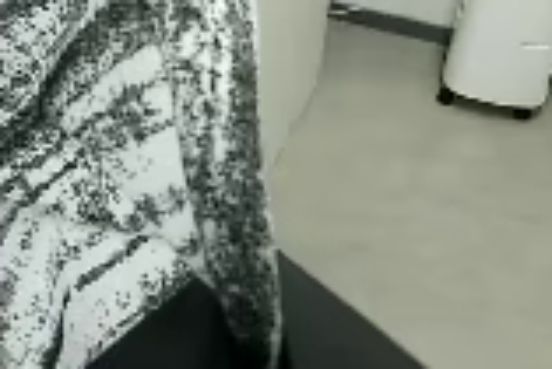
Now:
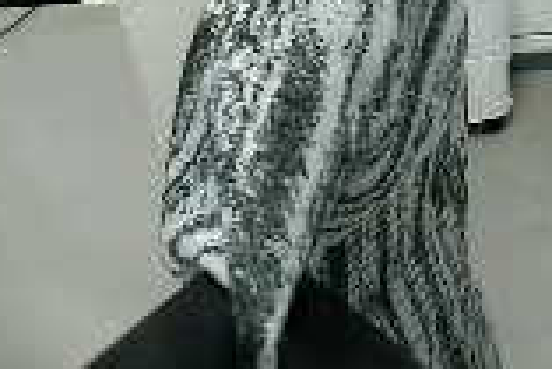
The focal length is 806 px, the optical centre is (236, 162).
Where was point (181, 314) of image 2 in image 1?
on the gripper
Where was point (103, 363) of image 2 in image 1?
on the gripper
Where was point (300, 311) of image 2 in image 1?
on the gripper
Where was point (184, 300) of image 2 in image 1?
on the gripper
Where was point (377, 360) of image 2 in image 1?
on the gripper
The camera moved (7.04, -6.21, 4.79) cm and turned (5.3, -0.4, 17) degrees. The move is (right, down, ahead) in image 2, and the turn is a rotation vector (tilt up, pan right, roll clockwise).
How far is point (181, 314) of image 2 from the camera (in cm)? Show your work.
Same point in image 1: it moves with the camera, so can't triangulate
Estimated depth ≈ 11.7 cm
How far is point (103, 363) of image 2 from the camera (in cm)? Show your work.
Same point in image 1: it moves with the camera, so can't triangulate
Estimated depth ≈ 10.5 cm
